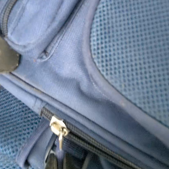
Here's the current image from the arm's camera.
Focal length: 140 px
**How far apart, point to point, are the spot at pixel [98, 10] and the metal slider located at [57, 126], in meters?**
Just about 0.068 meters.

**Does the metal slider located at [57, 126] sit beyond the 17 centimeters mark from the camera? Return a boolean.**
False

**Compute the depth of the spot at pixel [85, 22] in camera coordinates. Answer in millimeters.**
It's 73 millimeters away.

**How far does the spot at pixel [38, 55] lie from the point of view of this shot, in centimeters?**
8.5 centimeters or so.

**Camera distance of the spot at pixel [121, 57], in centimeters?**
About 7.2 centimeters.

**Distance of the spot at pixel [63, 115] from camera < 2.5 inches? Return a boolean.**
False

